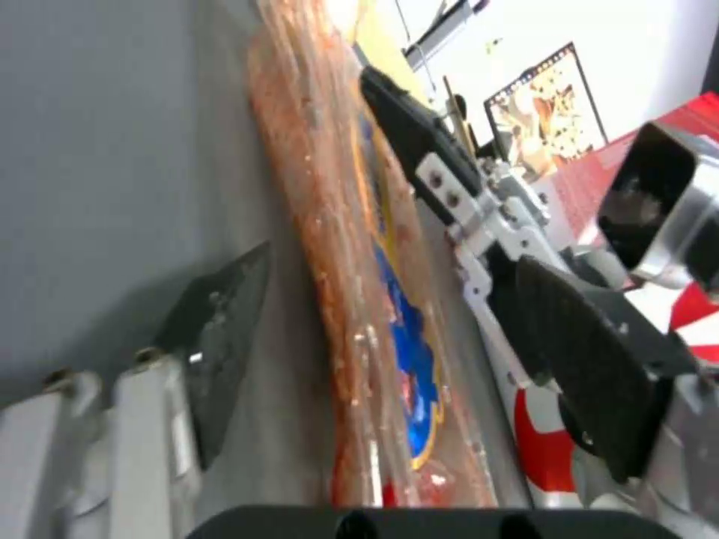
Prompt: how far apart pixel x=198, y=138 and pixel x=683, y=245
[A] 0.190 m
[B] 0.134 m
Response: A

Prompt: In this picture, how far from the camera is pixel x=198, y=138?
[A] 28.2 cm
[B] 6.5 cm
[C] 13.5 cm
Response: C

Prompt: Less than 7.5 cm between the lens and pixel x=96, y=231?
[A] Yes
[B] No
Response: B

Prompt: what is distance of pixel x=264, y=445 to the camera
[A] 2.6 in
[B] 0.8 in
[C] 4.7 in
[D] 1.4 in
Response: C

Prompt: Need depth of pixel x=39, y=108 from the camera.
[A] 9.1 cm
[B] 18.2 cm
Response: A

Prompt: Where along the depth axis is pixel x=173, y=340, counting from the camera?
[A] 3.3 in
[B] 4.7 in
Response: A

